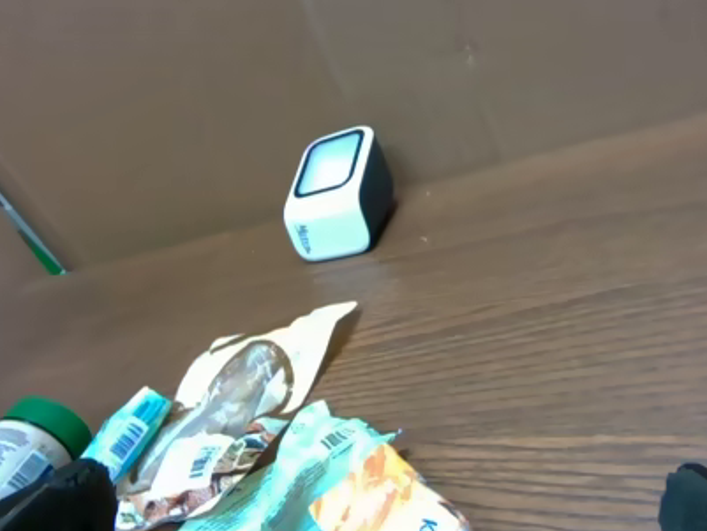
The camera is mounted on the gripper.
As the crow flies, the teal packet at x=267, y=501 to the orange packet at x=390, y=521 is 7.7 centimetres.
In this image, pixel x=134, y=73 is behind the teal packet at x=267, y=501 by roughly 44.1 centimetres.
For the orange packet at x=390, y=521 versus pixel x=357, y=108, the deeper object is pixel x=357, y=108.
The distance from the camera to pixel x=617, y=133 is 54.9 centimetres.
